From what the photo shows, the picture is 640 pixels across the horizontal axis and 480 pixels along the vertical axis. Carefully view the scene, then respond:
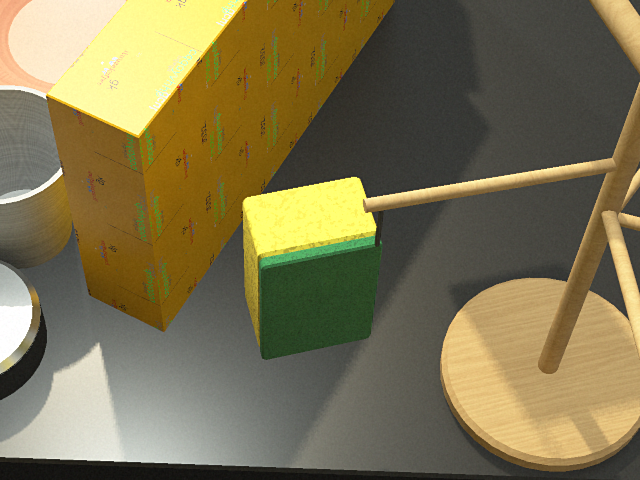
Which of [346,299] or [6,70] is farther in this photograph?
[6,70]

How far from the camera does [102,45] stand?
64.6cm

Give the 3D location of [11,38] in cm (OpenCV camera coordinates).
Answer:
(-21.0, -13.7, 88.9)

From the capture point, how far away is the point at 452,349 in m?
0.755

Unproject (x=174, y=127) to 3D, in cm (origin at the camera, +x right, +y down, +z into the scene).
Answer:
(-7.3, -5.6, 65.0)

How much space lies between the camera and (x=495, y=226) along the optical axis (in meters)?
0.821

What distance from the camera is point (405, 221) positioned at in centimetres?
82.1

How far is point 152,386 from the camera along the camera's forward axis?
2.462 feet

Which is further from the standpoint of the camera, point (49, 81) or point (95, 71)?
point (49, 81)

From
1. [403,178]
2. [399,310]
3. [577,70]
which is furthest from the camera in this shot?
[577,70]

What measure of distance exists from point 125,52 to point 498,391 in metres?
0.283

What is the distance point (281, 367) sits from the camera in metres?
0.760

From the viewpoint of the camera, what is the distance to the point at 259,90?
0.743 meters

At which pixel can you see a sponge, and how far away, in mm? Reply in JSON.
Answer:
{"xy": [310, 267], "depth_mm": 594}

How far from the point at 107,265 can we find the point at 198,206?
0.204ft

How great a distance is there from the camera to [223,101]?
2.288ft

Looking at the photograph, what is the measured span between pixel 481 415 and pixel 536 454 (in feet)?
0.122

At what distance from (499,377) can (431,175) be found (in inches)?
6.17
